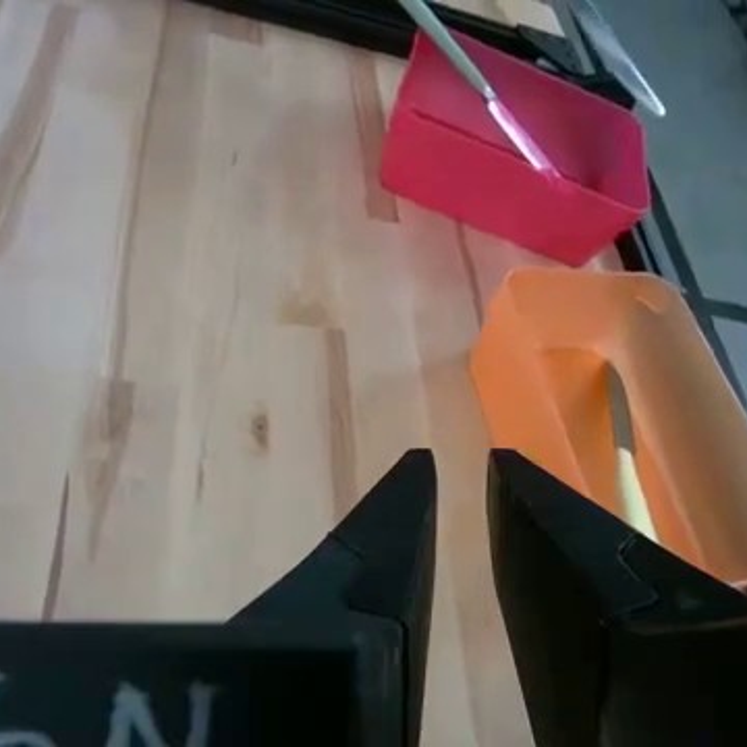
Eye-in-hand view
Am I to the right of the orange bin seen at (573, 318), meaning I should slide left? Write 1 for yes and 0 for no.
0

What depth would a depth sensor at the camera report for the orange bin, in meters?
About 0.424 metres.

